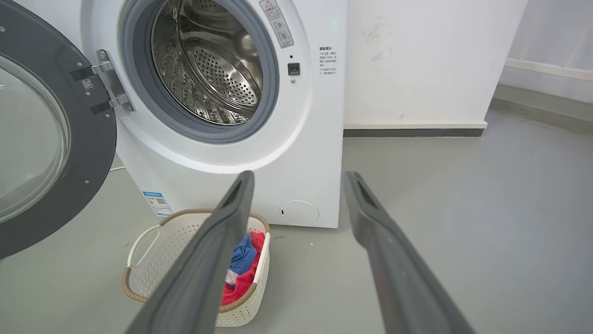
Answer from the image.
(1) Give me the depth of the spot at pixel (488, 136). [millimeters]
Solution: 1052 millimeters
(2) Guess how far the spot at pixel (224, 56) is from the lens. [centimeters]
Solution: 80.8 centimeters
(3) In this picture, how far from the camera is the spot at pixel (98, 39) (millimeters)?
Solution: 463 millimeters
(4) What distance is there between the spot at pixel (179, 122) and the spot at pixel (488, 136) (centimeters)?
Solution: 129.1 centimeters
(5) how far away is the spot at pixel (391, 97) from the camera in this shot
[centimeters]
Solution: 100.9 centimeters
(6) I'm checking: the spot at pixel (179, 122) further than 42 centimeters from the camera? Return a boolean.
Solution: true
